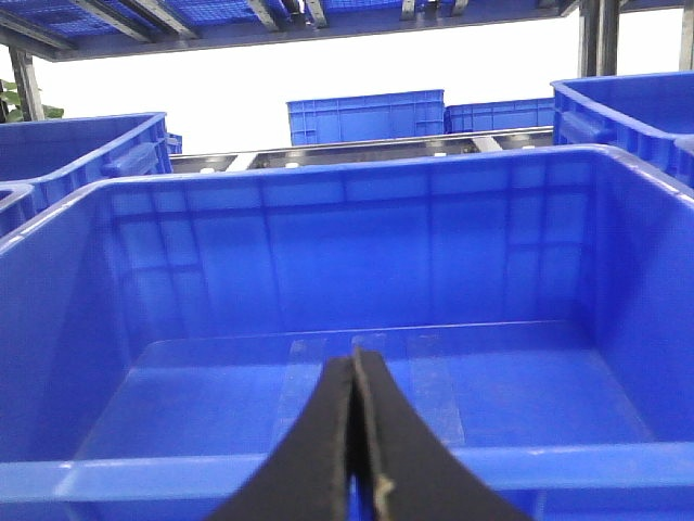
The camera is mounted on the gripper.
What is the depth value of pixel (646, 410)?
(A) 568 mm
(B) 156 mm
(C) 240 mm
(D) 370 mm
D

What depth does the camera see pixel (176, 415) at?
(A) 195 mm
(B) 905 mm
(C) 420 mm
C

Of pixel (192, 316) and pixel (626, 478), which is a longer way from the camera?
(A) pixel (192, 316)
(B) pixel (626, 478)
A

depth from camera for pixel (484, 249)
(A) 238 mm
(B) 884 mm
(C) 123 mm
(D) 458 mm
D

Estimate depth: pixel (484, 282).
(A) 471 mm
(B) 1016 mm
A

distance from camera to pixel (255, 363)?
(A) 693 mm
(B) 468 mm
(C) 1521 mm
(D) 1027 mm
B

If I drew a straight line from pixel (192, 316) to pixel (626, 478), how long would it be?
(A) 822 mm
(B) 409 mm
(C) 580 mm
B

